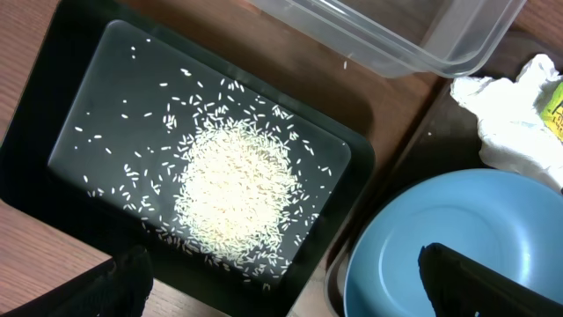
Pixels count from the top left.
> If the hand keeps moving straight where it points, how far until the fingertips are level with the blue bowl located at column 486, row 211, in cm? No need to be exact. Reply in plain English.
The blue bowl located at column 486, row 211: 14 centimetres.
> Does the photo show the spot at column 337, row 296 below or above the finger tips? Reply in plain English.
The spot at column 337, row 296 appears below the finger tips in the photo.
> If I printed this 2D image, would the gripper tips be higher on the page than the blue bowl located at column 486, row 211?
No.
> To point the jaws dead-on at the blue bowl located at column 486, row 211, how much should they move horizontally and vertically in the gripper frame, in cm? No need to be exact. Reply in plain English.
Move the gripper 18 centimetres to the right and 8 centimetres down.
